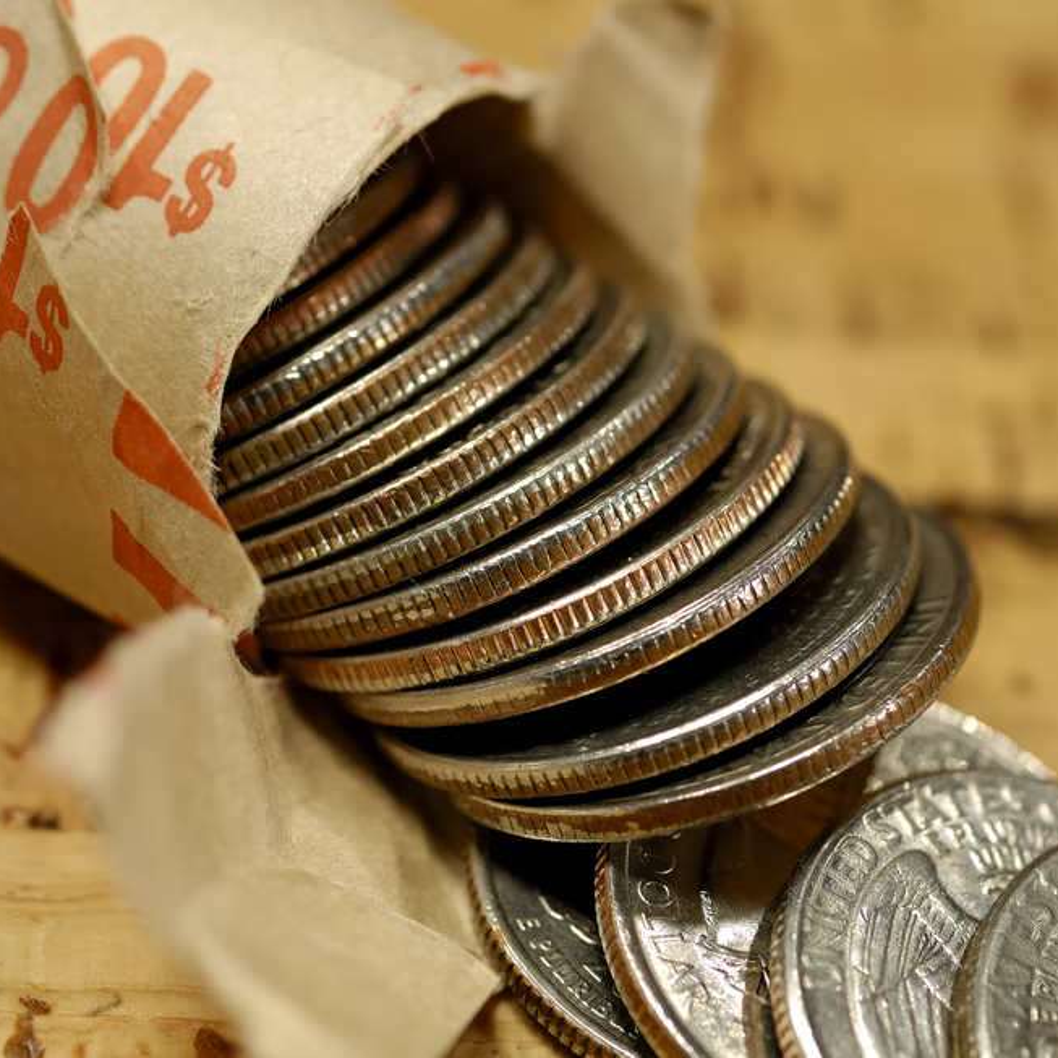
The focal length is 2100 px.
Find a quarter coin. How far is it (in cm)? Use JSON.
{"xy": [631, 592], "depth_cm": 8.5}
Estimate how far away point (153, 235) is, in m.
0.088
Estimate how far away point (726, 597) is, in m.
0.085
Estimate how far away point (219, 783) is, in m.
0.080
